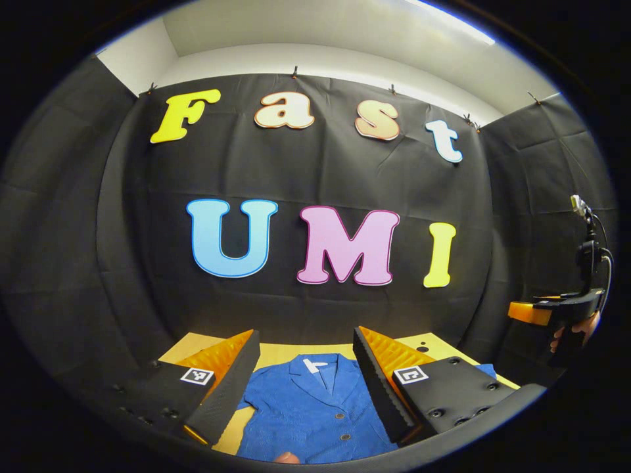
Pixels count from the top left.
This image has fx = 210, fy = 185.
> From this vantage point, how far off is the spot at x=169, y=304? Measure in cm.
I'd say 69.1 centimeters.
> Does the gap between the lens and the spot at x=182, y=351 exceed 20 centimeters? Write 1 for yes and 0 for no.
1
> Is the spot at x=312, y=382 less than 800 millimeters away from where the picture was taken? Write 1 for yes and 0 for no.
1
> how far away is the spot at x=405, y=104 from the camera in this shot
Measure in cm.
Approximately 80.1 centimeters.
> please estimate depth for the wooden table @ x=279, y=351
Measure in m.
It's roughly 0.699 meters from the lens.
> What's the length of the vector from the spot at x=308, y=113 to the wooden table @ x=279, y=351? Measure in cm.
I get 110.4 centimeters.
